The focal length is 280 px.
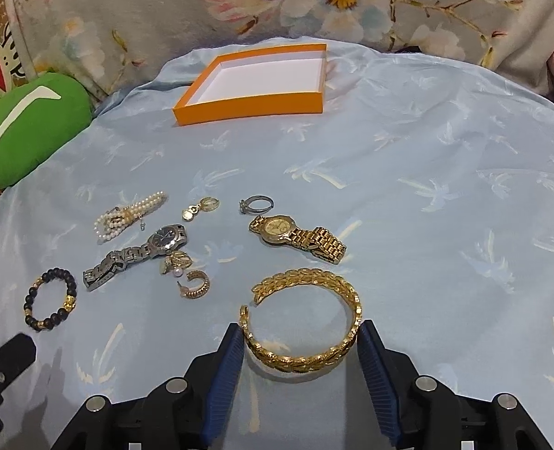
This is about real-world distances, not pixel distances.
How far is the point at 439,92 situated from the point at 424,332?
14.67 inches

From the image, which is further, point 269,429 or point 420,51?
point 420,51

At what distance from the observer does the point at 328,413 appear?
9.9cm

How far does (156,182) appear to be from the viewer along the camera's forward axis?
0.871 feet

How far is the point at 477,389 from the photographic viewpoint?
90mm

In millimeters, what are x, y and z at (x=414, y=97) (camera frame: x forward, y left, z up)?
(343, -188, 187)

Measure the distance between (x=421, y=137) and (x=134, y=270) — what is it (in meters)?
0.290

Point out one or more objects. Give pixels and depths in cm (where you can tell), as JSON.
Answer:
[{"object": "gold watch", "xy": [296, 234], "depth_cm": 17.6}, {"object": "green cushion", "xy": [22, 129]}, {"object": "silver ring", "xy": [256, 202]}, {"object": "silver watch", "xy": [136, 251], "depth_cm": 18.4}, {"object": "black bead bracelet", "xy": [51, 293]}, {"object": "gold cuff bangle", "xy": [304, 316]}]

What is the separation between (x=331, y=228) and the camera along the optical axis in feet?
0.596

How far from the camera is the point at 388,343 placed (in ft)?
0.391

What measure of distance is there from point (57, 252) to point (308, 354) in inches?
9.66

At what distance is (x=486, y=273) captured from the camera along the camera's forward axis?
13.6cm

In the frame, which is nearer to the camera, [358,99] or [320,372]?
[320,372]

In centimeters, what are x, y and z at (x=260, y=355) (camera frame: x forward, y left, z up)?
(11.8, 0.8, -5.8)

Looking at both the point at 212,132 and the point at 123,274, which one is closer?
the point at 123,274

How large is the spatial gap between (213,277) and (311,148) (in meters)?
0.164

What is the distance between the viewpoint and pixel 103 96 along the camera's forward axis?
0.585m

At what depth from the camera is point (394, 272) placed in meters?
0.150
